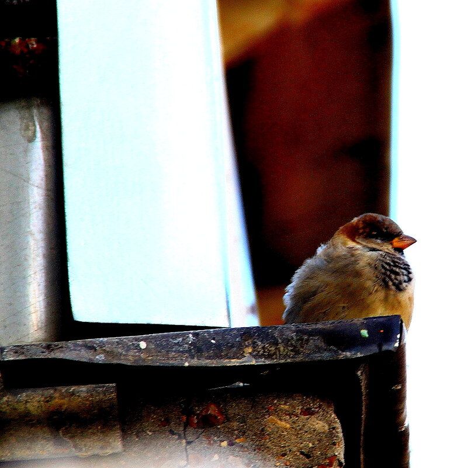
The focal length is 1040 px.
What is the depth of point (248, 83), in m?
0.457
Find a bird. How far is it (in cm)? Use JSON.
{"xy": [354, 276], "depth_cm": 45.7}
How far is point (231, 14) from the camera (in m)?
0.436
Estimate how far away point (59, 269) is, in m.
0.379
